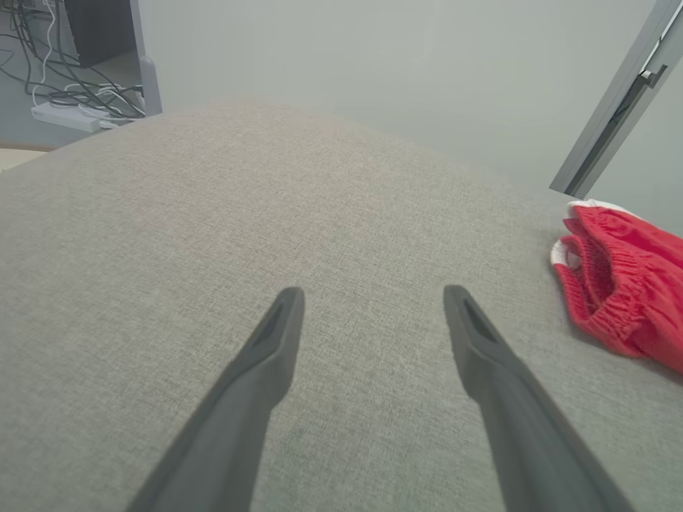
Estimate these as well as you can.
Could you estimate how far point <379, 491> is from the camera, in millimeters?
131 mm
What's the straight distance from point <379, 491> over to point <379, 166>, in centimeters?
26.8 cm
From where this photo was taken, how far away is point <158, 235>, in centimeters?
22.2 cm
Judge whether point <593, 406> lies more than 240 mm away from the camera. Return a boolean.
False
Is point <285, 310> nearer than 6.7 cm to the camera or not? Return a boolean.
False
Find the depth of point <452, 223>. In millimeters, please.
268 mm
